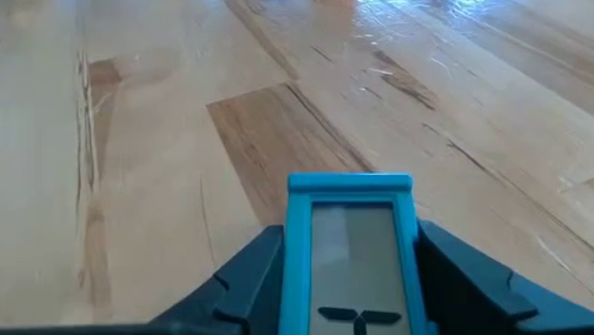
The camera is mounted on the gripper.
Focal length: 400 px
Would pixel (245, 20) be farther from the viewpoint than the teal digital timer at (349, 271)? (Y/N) Y
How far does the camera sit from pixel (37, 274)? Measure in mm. 95 mm
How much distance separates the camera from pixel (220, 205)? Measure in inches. 4.4 in
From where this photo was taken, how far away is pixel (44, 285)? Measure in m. 0.092 m
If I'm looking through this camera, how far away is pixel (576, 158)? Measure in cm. 11.4 cm
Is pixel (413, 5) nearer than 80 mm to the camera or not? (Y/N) N
